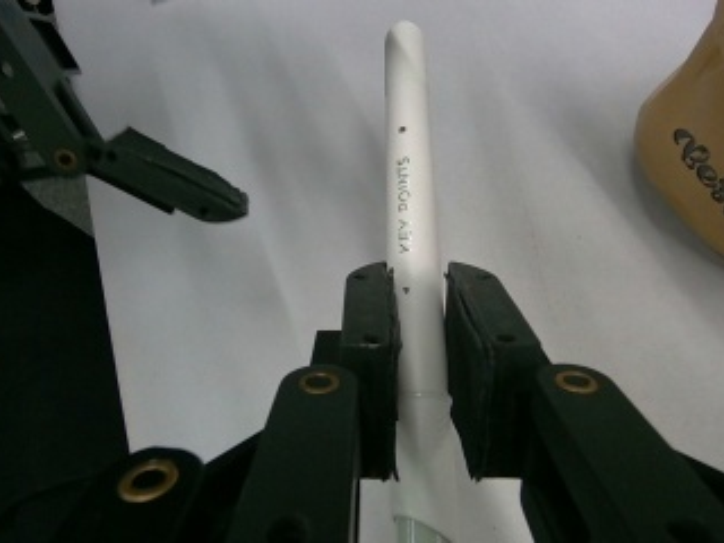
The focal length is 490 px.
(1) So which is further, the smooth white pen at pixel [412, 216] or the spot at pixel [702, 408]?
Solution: the spot at pixel [702, 408]
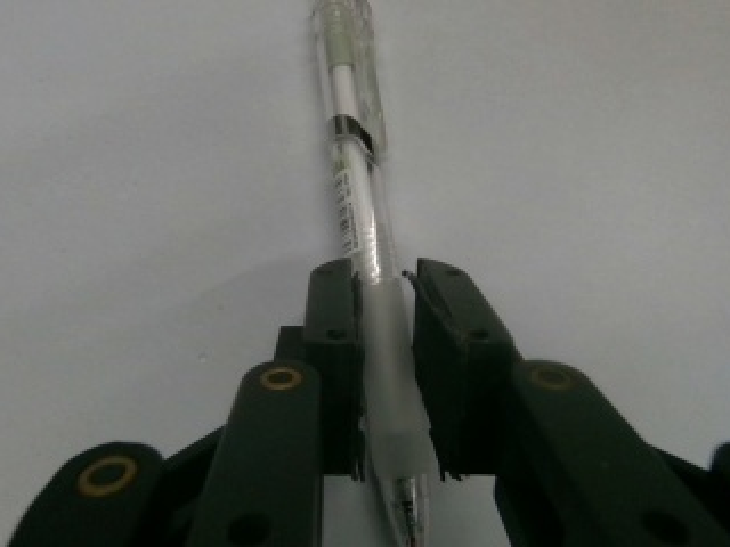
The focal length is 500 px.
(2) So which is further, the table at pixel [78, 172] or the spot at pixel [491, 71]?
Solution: the spot at pixel [491, 71]
